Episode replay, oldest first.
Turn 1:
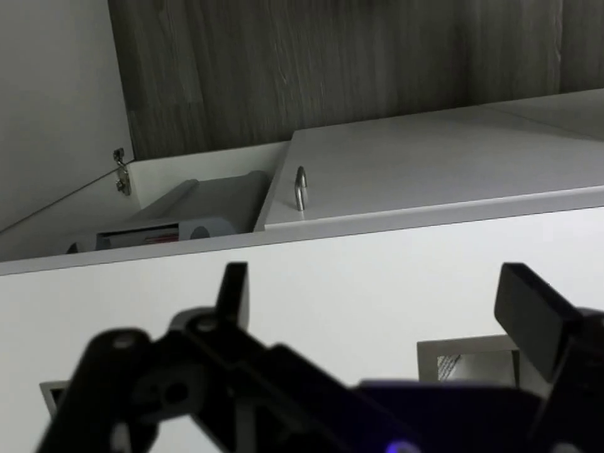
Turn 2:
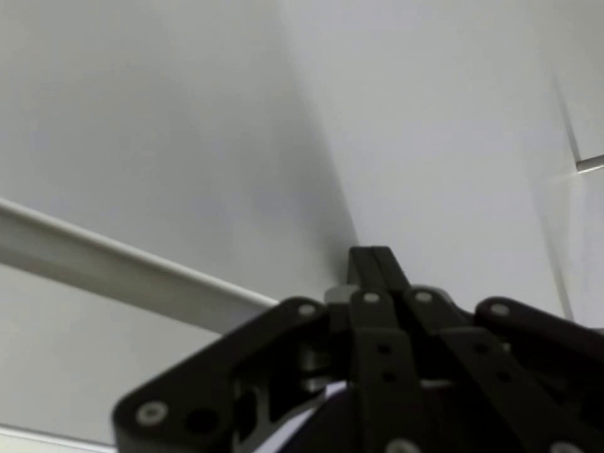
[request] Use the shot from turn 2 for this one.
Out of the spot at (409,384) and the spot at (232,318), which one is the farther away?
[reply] the spot at (232,318)
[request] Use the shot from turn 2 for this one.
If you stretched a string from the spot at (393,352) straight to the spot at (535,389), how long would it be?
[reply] 2.6 centimetres
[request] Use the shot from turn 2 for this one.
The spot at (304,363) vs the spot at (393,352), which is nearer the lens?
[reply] the spot at (393,352)
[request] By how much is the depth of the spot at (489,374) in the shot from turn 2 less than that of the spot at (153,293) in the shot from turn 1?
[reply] 36.4 centimetres
